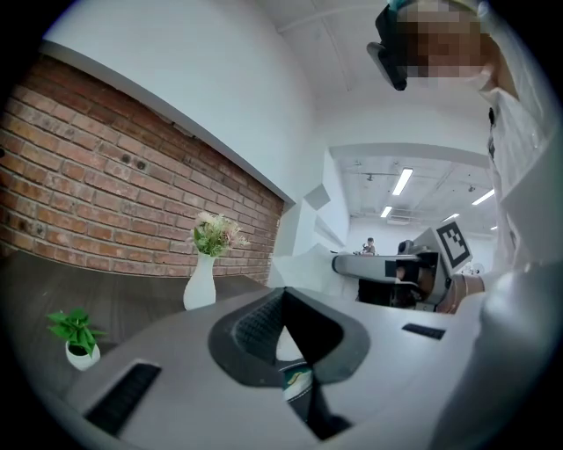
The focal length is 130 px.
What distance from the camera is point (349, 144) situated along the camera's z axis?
1177mm

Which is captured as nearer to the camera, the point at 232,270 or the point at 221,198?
the point at 221,198

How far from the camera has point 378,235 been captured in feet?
16.37

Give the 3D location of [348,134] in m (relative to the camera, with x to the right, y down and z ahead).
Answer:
(0.725, -0.986, 1.195)

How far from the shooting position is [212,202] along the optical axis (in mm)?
670

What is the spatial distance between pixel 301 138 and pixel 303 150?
0.13m

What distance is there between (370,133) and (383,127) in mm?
174

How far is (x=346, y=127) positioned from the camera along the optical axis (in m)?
1.22

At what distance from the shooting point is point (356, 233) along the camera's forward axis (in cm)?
548.0

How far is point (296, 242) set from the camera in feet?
3.75

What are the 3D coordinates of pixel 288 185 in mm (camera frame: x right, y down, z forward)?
(55, -334, 1075)

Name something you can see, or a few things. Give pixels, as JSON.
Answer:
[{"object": "tissue", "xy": [288, 349]}]

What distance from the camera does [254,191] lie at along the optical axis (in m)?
0.94

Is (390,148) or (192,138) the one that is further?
(390,148)

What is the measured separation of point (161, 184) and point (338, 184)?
128.74 inches

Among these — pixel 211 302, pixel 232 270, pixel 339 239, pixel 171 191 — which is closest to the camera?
pixel 211 302

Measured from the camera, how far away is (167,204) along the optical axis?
0.47 metres

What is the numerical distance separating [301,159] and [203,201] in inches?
38.93
